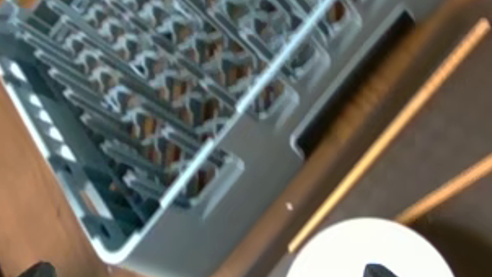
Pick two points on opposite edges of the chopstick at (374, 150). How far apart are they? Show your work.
Real size ~ 24.0 cm
Edges: (288, 249), (488, 21)
Size in pixels = sqrt((488 - 288)**2 + (249 - 21)**2) = 303 px
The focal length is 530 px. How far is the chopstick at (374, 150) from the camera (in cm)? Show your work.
Distance from the camera = focal length * real size / size in pixels = 530 * 24.0 / 303 = 42.0 cm
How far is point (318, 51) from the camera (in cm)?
41.8
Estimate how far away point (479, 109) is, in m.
0.392
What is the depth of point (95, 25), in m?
0.728
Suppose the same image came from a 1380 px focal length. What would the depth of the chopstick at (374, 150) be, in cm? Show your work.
Distance from the camera = focal length * real size / size in pixels = 1380 * 24.0 / 303 = 109.3 cm
